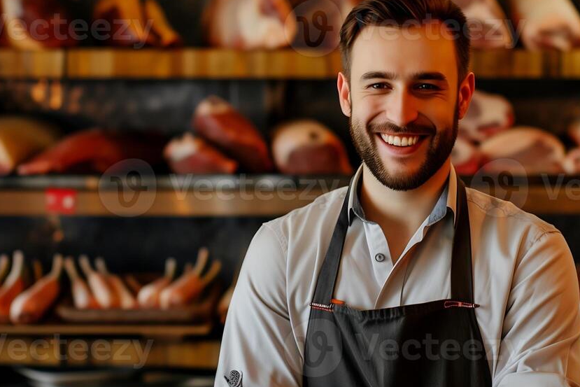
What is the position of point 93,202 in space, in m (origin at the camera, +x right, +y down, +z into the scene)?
(-0.68, 0.03, 3.31)

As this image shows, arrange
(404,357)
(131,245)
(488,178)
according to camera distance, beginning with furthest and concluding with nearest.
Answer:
(131,245) → (488,178) → (404,357)

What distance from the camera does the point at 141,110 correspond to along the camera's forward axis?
3820mm

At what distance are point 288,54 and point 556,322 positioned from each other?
1.76 meters

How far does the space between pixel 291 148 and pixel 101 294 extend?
0.85m

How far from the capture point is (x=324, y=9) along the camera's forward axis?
10.8ft

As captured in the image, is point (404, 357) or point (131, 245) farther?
point (131, 245)

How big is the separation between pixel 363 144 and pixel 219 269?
6.85ft

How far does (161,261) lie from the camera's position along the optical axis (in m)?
3.84

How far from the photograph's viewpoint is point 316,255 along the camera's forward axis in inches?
72.9

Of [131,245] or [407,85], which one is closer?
[407,85]

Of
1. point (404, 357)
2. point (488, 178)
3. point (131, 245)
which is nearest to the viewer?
point (404, 357)

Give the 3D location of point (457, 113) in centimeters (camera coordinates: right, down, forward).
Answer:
(32, -16, 181)

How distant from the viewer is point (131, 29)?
3385 millimetres

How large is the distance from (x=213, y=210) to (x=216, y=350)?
0.48 meters

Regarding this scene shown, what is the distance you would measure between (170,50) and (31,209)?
28.7 inches

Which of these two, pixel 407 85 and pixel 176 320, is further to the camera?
pixel 176 320

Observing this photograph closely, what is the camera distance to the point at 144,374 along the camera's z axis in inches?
140

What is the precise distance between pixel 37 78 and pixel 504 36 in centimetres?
174

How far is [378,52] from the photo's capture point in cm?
174

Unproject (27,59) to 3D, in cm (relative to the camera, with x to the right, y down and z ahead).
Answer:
(-90, -46, 334)

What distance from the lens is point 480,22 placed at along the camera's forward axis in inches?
126

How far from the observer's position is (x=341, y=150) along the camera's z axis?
10.8ft
